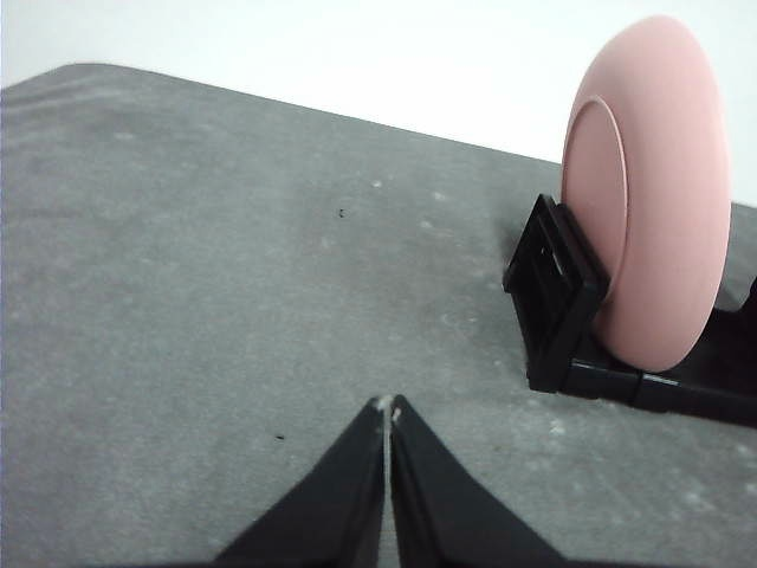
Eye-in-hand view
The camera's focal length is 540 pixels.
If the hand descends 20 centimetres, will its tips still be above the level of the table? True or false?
False.
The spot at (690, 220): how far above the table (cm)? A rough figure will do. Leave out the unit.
13
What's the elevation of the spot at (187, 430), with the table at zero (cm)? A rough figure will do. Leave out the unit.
0
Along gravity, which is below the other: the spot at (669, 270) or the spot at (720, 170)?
spot at (669, 270)
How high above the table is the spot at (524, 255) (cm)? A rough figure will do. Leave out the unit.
3
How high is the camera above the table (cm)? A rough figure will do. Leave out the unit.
21
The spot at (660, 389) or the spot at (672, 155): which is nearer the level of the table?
spot at (660, 389)
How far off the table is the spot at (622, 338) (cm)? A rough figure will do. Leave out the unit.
5
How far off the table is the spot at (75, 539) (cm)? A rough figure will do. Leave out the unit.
0
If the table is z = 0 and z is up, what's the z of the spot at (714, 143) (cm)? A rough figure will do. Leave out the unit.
16
